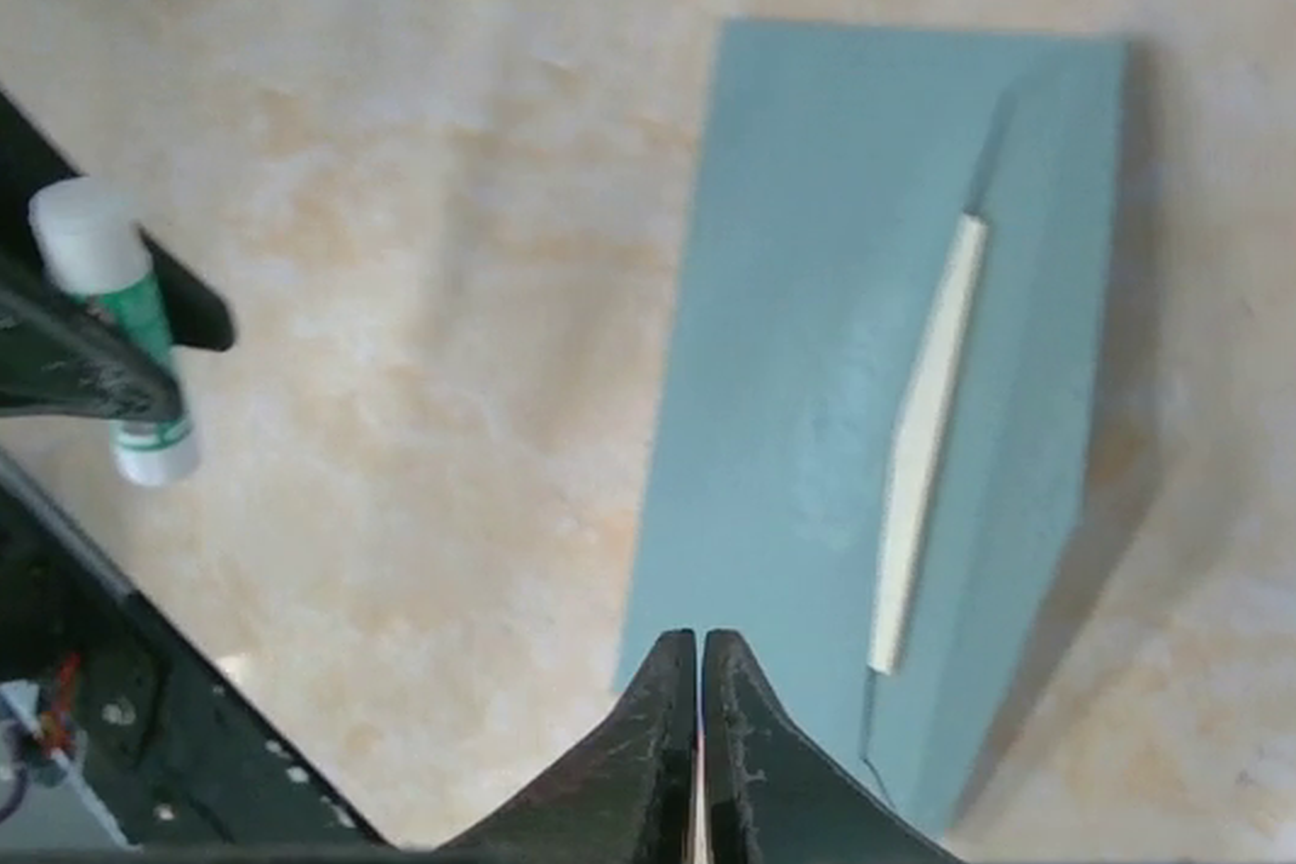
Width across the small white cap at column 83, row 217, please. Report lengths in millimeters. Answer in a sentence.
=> The real-world width of the small white cap at column 83, row 217 is close to 19 mm.
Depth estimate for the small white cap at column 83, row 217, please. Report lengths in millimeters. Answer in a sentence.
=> The distance from the camera to the small white cap at column 83, row 217 is 213 mm.
